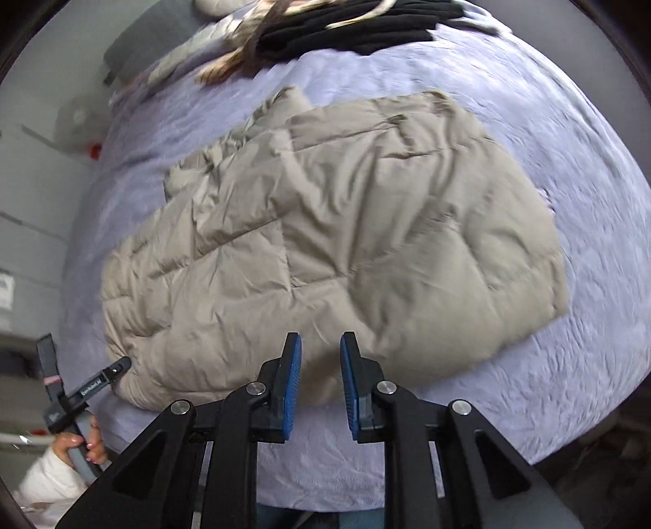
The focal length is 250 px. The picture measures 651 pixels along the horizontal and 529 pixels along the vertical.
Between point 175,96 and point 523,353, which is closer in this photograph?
point 523,353

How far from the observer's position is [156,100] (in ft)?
2.330

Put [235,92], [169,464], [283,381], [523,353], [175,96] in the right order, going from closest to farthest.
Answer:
[169,464] → [283,381] → [523,353] → [235,92] → [175,96]

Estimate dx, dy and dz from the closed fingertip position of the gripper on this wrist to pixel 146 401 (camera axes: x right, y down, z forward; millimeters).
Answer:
(-178, 87, 57)

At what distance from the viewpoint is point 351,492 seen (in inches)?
5.07

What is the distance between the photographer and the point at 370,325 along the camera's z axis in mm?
136

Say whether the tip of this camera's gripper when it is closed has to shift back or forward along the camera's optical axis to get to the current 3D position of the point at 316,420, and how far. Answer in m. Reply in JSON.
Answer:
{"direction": "forward", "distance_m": 0.035}

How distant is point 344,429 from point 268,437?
11.7 cm

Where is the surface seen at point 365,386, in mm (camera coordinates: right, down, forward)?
(14, 34, 74)

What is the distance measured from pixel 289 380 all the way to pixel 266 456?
14.1 centimetres

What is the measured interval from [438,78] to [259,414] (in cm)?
44.9

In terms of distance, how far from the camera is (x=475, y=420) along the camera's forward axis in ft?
0.169

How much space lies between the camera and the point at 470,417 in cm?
5.3

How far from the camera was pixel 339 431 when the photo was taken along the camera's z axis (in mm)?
155

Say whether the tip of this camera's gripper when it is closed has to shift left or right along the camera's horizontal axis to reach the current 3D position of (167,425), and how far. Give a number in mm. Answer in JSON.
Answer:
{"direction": "left", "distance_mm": 44}

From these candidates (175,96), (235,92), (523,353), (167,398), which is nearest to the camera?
(523,353)

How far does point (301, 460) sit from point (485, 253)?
0.620 ft

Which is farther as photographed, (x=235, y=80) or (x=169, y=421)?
(x=235, y=80)

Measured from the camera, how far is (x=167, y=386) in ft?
0.570

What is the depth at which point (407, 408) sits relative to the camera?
61mm

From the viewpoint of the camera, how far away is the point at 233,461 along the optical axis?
0.043 metres

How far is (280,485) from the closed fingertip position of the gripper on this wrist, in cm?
13.1

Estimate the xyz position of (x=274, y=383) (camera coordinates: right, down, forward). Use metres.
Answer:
(-0.015, 0.034, 0.076)

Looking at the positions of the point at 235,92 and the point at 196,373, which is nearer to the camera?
the point at 196,373

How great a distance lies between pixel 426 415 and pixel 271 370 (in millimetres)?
55

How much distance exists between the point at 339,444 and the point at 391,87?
0.412 metres

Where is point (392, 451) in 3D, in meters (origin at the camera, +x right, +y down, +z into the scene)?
(0.017, 0.041, 0.048)
